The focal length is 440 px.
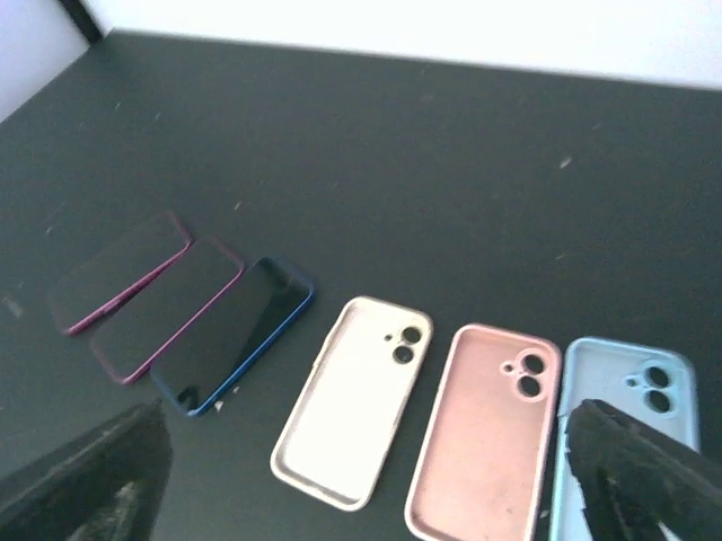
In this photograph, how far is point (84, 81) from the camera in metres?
0.700

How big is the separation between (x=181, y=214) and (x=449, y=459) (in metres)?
0.370

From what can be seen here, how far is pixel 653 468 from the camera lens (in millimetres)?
67

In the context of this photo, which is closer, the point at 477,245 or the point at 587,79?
the point at 477,245

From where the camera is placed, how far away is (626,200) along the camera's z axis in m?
0.388

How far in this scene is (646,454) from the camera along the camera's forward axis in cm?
7.0

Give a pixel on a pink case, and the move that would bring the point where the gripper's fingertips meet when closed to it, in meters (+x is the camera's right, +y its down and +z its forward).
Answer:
(484, 433), offset (0.086, 0.078, 0.209)

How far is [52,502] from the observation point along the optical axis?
6.0 centimetres

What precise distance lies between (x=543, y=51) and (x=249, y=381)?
46.4 centimetres

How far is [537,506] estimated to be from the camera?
27.4cm

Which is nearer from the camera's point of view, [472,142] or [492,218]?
[492,218]

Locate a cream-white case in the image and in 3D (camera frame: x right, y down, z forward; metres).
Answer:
(354, 396), at (-0.001, 0.095, 0.337)

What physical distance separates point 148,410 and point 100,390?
1.164 ft

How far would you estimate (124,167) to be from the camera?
552 millimetres

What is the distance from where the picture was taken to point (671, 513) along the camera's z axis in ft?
0.208

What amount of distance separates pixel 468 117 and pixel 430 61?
0.401 feet

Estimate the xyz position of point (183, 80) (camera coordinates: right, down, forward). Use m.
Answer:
(-0.254, -0.281, 0.642)

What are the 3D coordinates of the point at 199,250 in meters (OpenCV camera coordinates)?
(-0.160, -0.022, 0.447)

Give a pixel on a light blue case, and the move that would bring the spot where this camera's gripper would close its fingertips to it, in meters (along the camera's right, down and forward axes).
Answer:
(609, 375), offset (0.175, 0.040, 0.212)

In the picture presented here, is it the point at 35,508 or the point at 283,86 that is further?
the point at 283,86
